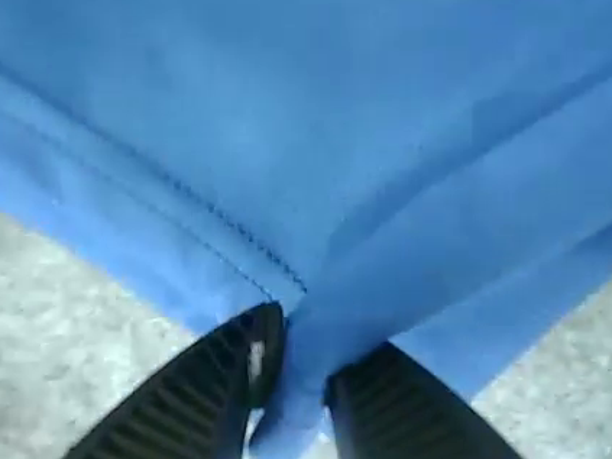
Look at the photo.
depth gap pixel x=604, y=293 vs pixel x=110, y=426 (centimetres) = 5.7
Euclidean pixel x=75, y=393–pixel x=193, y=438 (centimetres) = 7.2
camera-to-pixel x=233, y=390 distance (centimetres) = 10.7
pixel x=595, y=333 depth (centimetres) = 16.0
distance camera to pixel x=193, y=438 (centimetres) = 9.6
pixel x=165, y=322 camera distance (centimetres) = 14.9
